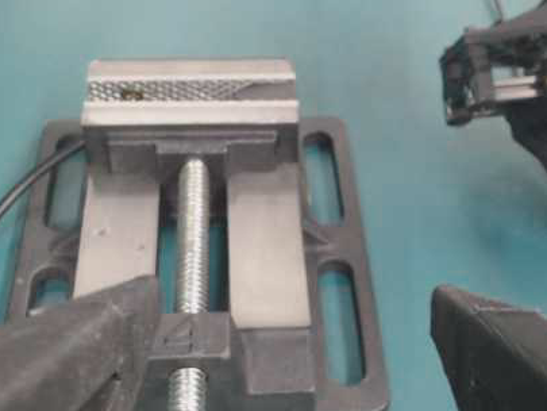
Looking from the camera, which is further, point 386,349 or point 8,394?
point 386,349

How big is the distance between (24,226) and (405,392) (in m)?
0.19

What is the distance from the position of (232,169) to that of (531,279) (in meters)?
0.15

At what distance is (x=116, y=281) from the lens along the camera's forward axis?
0.36 meters

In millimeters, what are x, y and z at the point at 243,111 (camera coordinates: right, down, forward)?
(-14, -44, 407)

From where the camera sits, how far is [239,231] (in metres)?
0.38

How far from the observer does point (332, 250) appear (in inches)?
15.74

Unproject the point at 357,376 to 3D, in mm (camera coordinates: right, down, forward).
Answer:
(36, 73, 362)

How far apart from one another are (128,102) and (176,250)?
0.07m

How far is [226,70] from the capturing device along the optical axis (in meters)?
0.43

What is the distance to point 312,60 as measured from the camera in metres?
0.53

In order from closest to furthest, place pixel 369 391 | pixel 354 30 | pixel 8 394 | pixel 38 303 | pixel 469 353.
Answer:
pixel 8 394
pixel 469 353
pixel 369 391
pixel 38 303
pixel 354 30

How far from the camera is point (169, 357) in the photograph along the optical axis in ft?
1.01

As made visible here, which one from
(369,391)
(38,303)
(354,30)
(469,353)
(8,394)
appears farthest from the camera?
(354,30)

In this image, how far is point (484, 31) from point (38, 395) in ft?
1.05

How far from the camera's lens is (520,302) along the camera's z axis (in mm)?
392

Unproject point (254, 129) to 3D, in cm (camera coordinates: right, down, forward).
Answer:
(-0.9, -3.5, 40.1)

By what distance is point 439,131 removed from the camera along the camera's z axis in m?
0.47

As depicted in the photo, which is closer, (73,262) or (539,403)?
(539,403)

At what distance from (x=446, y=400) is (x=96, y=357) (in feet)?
0.84

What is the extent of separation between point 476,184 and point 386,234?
0.06 meters

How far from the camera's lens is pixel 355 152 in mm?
462

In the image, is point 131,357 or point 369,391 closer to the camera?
point 131,357
